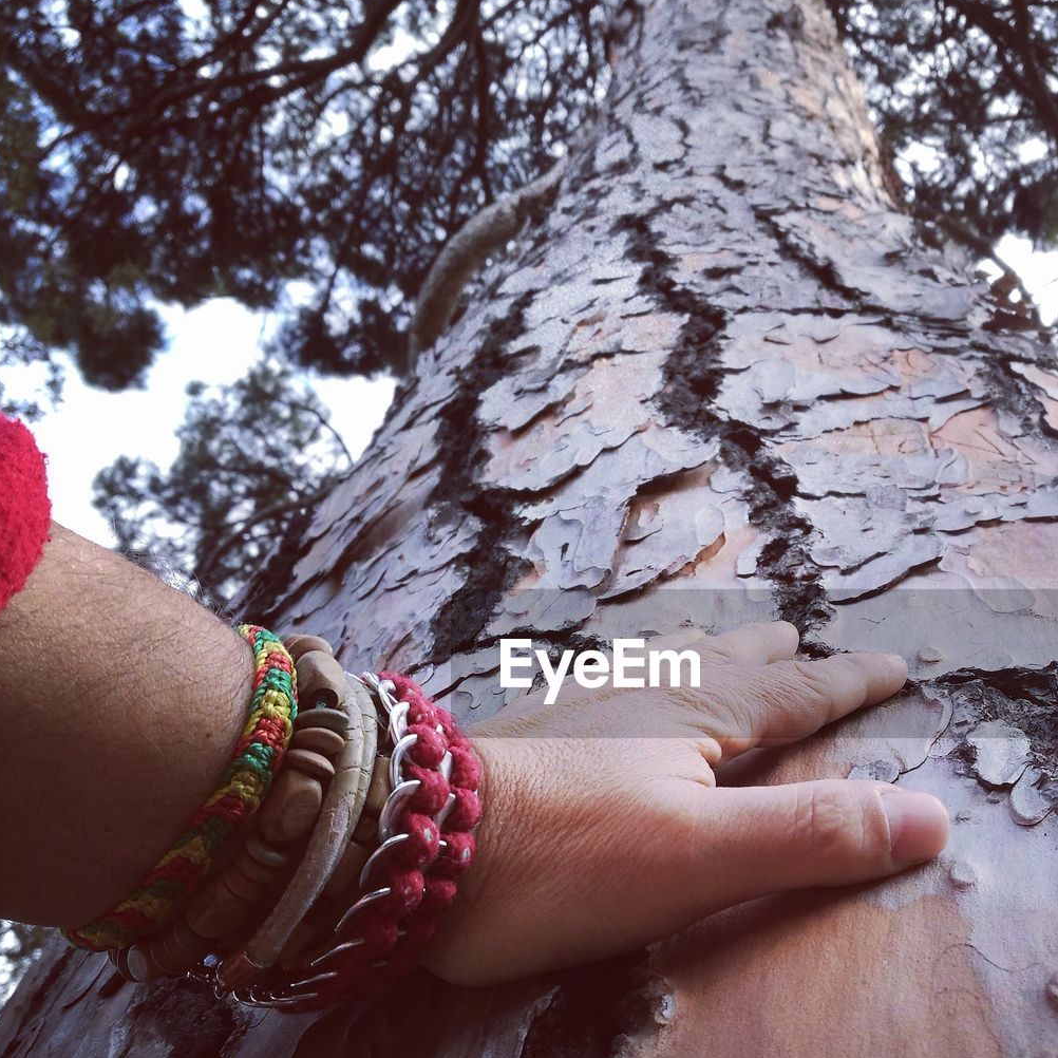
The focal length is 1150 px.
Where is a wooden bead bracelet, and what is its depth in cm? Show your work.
Position in the image: (331, 850)
Endpoints: (233, 999), (431, 701)
Size in pixels = √((431 − 233)² + (999 − 701)²) = 358 px
Real size ≈ 6.9 cm
Distance = focal length × real size / size in pixels = 1150 × 6.9 / 358 = 22.2 cm
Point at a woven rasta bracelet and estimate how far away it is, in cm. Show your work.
Position in the image: (214, 809)
Endpoints: (120, 947), (290, 658)
Size in pixels = √((290 − 120)² + (947 − 658)²) = 335 px
Real size ≈ 6.3 cm
Distance = focal length × real size / size in pixels = 1150 × 6.3 / 335 = 21.6 cm
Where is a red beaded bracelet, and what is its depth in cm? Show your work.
Position in the image: (403, 851)
Endpoints: (358, 995), (445, 711)
Size in pixels = √((445 − 358)² + (995 − 711)²) = 297 px
Real size ≈ 5.7 cm
Distance = focal length × real size / size in pixels = 1150 × 5.7 / 297 = 22.1 cm
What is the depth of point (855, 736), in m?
0.249
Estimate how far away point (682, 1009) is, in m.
0.210
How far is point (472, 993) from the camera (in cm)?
22.7
